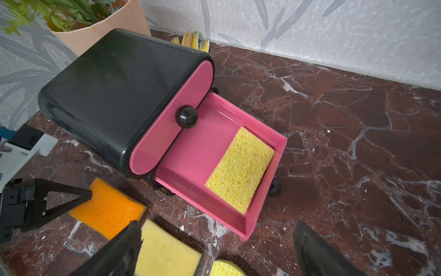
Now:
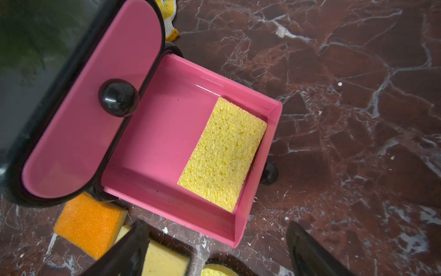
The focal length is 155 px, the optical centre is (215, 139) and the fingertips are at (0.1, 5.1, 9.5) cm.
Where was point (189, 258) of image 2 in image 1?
[201, 254]
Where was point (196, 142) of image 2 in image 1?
[221, 156]
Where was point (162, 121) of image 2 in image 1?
[197, 137]
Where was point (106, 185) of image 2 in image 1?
[156, 176]
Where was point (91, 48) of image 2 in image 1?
[180, 86]
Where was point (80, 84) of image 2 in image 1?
[170, 105]
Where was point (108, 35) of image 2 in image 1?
[190, 80]
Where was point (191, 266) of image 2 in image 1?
[202, 261]
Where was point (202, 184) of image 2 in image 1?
[223, 188]
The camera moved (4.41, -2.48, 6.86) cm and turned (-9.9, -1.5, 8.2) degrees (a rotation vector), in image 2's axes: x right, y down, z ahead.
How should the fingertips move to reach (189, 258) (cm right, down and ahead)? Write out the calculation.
In image 1: (201, 254)
Lens distortion: small
With the camera's turn undone = (201, 254) rotated by (9.9, 1.5, -8.2) degrees = (219, 217)
Shift in y = 217 − 258 = -41 px
Pixels from centre = 217 − 139 = 78 px
Depth = (focal length × move down − pixels from centre × move ahead) ÷ shift = (155 × (-2.48) − 78 × 6.86) ÷ (-41) = (-384.4 − 535.08) ÷ (-41) = -919.48 ÷ (-41) = 22.4 cm
Right of the camera ≈ -3.8 cm
Down from the camera ≈ 16.1 cm
From the fingertips = (right, down, depth) − fingertips = (-3.8, 16.1, 22.4) − (0.1, 5.1, 9.5) = (-3.9, 11.0, 12.9) cm
If I closed now, would that point be between the fingertips? no
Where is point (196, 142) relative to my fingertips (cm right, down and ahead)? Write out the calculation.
In image 1: (221, 156)
Lens distortion: small
With the camera's turn undone = (221, 156) rotated by (9.9, 1.5, -8.2) degrees = (225, 128)
Shift in x = 225 − 196 = 29 px
Pixels from centre = 225 − 215 = 10 px
Depth = (focal length × move right − pixels from centre × move ahead) ÷ shift = (155 × 4.41 − 10 × 6.86) ÷ 29 = (683.55 − 68.6) ÷ 29 = 614.95 ÷ 29 = 21.2 cm
Right of the camera = (x − centre x) × depth ÷ focal length = (196 − 215) × 21.2 ÷ 155 = -2.6 cm
Down from the camera = (y − centre y) × depth ÷ focal length = (142 − 139) × 21.2 ÷ 155 = 0.4 cm
From the fingertips = (right, down, depth) − fingertips = (-2.6, 0.4, 21.2) − (0.1, 5.1, 9.5) = (-2.7, -4.7, 11.7) cm
If I closed now, would that point be between the fingertips? no
